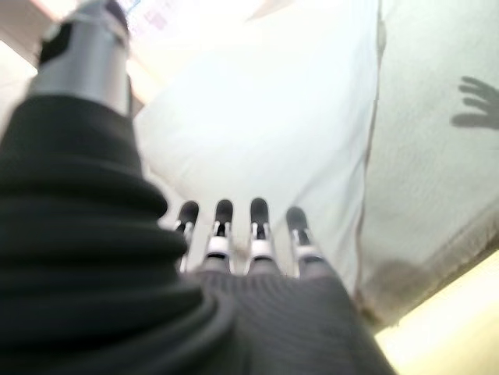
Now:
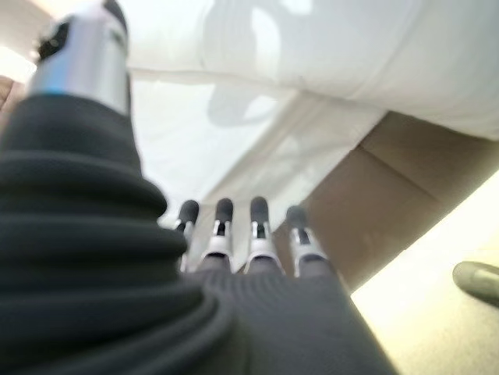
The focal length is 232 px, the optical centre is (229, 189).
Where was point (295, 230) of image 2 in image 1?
on the gripper
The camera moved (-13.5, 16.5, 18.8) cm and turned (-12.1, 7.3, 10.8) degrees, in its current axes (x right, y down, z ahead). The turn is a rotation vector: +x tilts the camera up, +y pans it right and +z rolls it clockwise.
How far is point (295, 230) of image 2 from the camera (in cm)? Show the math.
Same point in image 1: it moves with the camera, so can't triangulate
Estimated depth: about 14.1 cm
